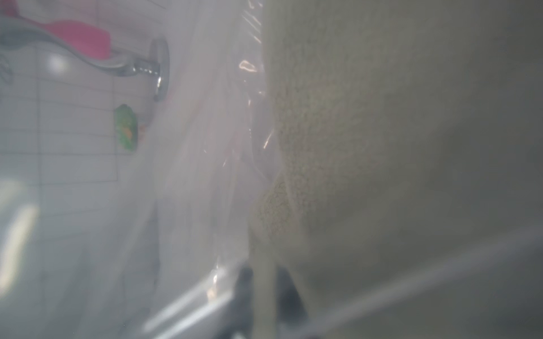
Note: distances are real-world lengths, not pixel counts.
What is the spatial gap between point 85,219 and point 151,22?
0.568 metres

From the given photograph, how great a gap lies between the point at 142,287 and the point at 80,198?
13.11 inches

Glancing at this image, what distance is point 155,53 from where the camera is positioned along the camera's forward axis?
1.646ft

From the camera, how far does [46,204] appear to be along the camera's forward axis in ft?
1.697

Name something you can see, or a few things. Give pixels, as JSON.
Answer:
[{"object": "towel", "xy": [352, 147]}]

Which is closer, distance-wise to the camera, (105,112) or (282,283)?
(282,283)

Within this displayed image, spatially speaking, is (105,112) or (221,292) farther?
(105,112)

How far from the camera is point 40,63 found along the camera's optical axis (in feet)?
1.740

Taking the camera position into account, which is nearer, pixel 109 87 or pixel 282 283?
pixel 282 283

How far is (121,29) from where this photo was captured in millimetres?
542

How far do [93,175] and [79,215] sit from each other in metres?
0.113

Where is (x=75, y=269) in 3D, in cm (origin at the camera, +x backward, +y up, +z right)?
(-54.6, -26.8, -54.8)

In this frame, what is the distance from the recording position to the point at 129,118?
524 mm

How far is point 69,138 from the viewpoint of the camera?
55.6 centimetres

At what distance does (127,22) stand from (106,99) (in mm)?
238

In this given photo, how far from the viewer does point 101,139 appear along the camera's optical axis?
1.985ft

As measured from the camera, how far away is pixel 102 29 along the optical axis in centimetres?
53.6

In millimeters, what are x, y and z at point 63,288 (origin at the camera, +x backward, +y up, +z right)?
(-529, -310, -565)
